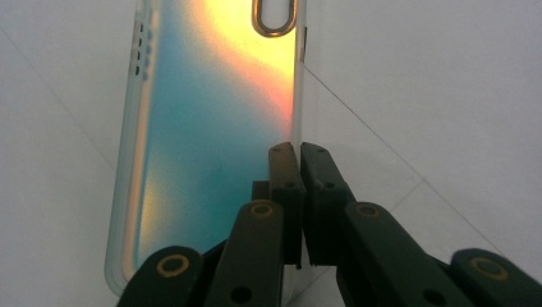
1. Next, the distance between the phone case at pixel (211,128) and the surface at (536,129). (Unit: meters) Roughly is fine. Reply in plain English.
Straight-line distance, the phone case at pixel (211,128) to the surface at (536,129): 0.12 m.
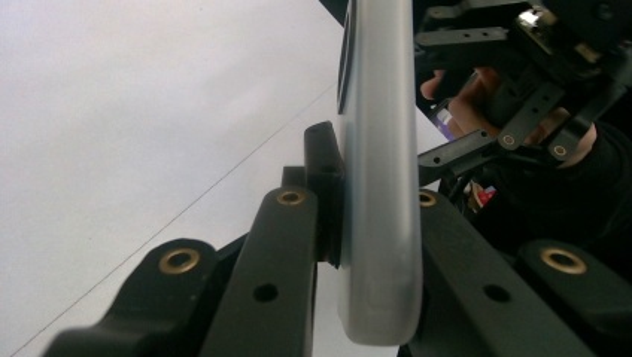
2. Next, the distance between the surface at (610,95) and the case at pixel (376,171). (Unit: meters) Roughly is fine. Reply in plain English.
Straight-line distance, the surface at (610,95) to the case at pixel (376,171): 0.17 m.
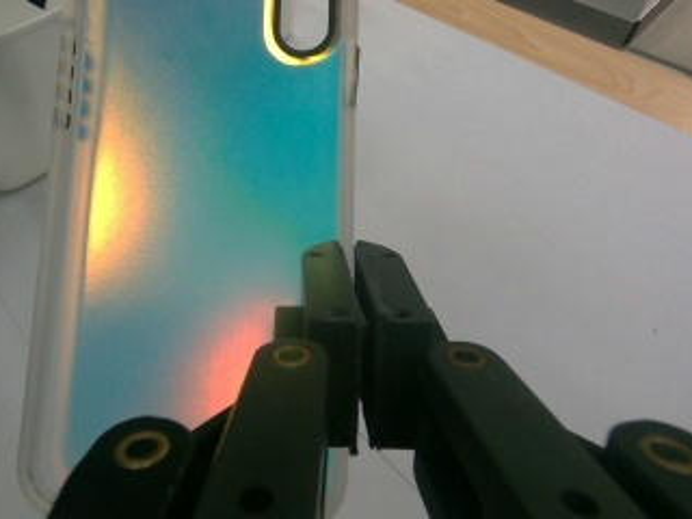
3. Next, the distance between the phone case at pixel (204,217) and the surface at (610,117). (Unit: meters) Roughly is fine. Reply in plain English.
Straight-line distance, the phone case at pixel (204,217) to the surface at (610,117): 0.34 m.
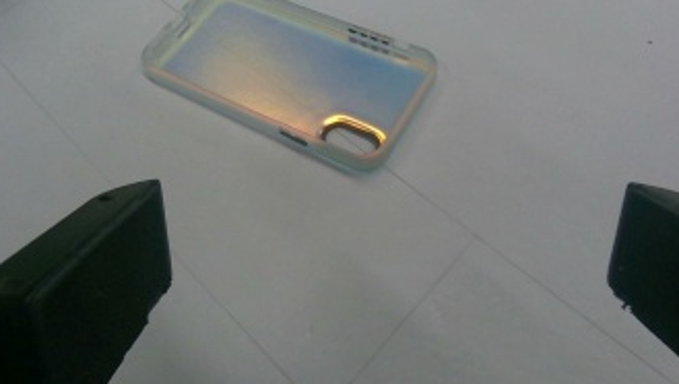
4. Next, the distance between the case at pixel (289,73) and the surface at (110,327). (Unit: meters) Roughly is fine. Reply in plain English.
Straight-line distance, the case at pixel (289,73) to the surface at (110,327): 0.18 m.
